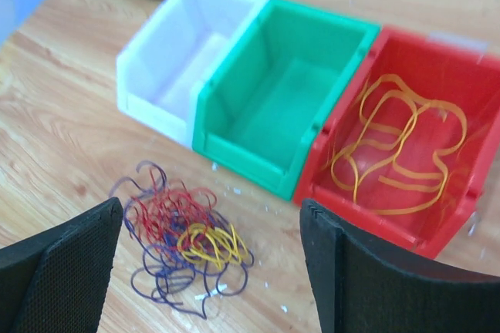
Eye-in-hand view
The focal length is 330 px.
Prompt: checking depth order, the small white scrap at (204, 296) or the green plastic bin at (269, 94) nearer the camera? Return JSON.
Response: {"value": "small white scrap"}

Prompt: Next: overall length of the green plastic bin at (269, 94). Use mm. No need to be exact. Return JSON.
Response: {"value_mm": 183}

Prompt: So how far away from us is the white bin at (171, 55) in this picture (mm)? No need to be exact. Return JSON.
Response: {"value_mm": 447}

